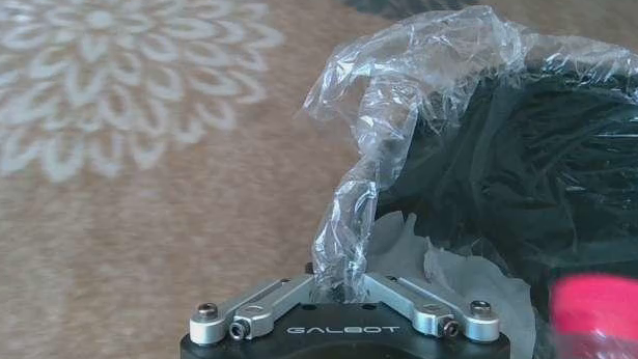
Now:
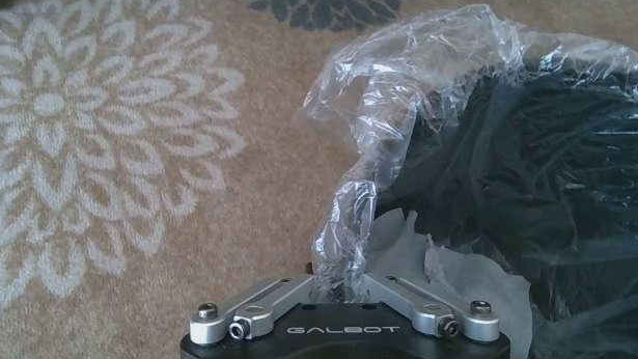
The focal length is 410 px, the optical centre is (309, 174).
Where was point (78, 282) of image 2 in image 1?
[72, 173]
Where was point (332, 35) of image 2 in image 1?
[381, 21]
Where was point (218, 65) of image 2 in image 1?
[262, 23]
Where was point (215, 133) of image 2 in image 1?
[239, 80]
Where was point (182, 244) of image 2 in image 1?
[176, 168]
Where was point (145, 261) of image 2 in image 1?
[137, 173]
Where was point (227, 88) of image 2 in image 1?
[264, 44]
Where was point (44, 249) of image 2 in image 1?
[53, 137]
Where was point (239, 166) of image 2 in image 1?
[252, 114]
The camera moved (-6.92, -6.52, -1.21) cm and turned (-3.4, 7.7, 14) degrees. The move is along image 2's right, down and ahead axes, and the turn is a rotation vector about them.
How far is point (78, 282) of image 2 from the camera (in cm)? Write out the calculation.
Match in image 1: (72, 173)
Lens distortion: small
Corrected for the turn = (72, 173) rotated by (3.4, -7.7, -14) degrees = (-2, 217)
Parallax in x = -2 − 78 = -80 px
Pixels from centre = -2 − 309 = -311 px
Depth = (focal length × move right − pixels from centre × move ahead) / parallax = (410 × (-6.92) − (-311) × (-1.21)) / (-80) = (-2837.2 − 376.31) / (-80) = -3213.51 / (-80) = 40.2 cm
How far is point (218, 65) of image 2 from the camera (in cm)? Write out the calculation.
Match in image 1: (262, 23)
Lens distortion: small
Corrected for the turn = (262, 23) rotated by (3.4, -7.7, -14) degrees = (163, 13)
Parallax in x = 163 − 218 = -55 px
Pixels from centre = 163 − 309 = -146 px
Depth = (focal length × move right − pixels from centre × move ahead) / parallax = (410 × (-6.92) − (-146) × (-1.21)) / (-55) = (-2837.2 − 176.66) / (-55) = -3013.86 / (-55) = 54.8 cm
